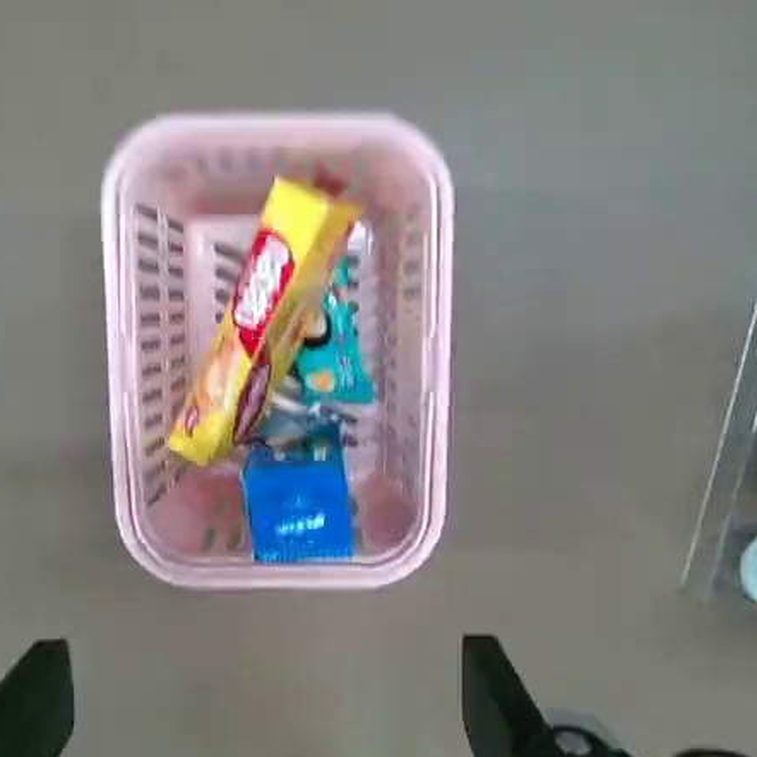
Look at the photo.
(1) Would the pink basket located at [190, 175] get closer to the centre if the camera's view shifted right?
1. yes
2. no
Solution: 2
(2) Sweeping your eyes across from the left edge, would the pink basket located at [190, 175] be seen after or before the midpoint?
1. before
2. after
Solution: 1
